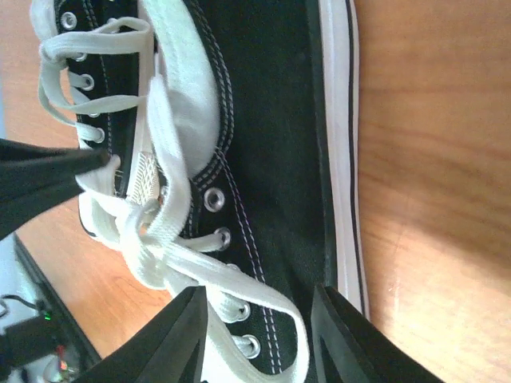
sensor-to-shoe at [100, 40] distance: 6 in
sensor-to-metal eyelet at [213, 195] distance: 5 in
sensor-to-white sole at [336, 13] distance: 4 in
